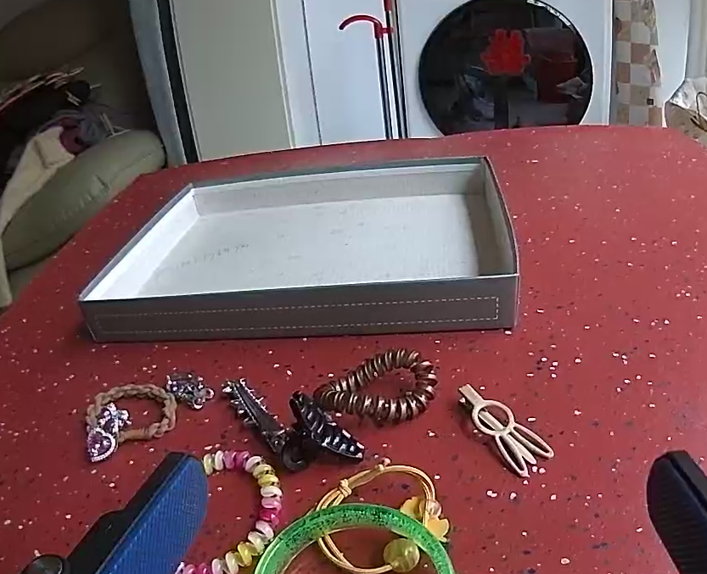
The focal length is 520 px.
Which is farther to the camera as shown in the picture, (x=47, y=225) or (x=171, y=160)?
(x=171, y=160)

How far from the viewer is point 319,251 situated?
0.403 meters

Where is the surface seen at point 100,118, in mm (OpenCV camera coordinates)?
(-695, -455, 1247)

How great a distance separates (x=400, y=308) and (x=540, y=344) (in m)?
0.082

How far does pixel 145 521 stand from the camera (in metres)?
0.084

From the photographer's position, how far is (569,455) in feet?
0.691

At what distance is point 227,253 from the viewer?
42.2 centimetres

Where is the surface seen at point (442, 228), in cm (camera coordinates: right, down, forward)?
(7.1, -4.7, 41.3)

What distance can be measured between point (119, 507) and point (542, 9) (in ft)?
4.784

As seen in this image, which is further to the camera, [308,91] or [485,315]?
[308,91]

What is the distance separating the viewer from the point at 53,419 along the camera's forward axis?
28.5cm

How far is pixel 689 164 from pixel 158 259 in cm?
56.1

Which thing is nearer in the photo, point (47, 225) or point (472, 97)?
point (47, 225)

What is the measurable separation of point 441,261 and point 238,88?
1.010 metres

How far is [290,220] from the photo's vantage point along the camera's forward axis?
46.1 cm

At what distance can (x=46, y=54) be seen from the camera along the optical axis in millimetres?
1432

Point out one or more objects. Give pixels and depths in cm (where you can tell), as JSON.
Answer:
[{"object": "yellow elastic tie", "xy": [402, 555]}, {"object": "empty grey tray", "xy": [295, 315], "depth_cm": 30.8}, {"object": "red speckled table", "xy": [692, 366], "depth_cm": 24.0}, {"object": "brown coil tie", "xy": [380, 387]}, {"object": "beige clip", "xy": [506, 430], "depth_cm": 22.5}, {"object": "pink-yellow bead bracelet", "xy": [253, 519]}]

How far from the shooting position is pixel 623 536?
170mm
